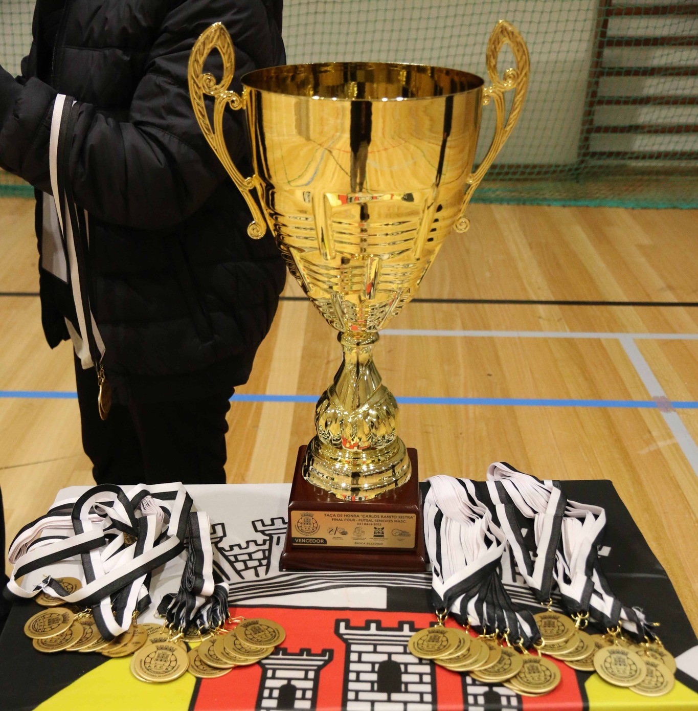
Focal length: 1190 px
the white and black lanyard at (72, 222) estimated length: 0.39m
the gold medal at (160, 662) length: 0.06m
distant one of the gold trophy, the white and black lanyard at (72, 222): The white and black lanyard
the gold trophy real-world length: 0.60m
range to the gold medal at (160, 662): 1.37m
